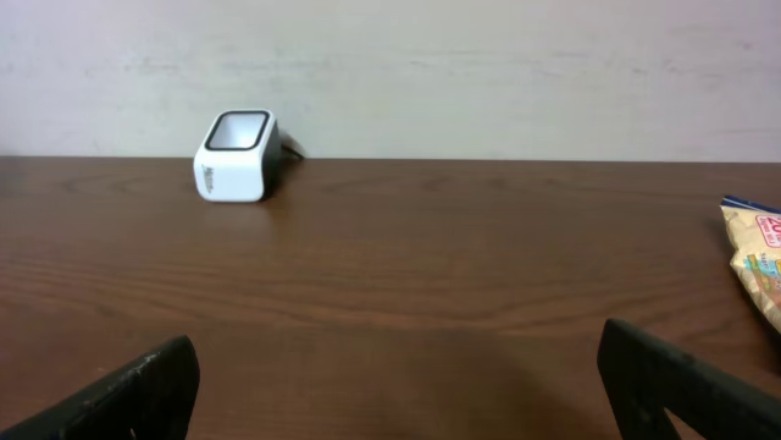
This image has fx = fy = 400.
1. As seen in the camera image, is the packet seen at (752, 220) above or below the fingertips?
above
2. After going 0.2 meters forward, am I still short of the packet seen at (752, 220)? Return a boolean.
true
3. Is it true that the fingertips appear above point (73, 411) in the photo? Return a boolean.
true
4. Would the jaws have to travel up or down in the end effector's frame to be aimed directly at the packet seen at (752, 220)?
down
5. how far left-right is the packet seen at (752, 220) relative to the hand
right by 34.7 centimeters
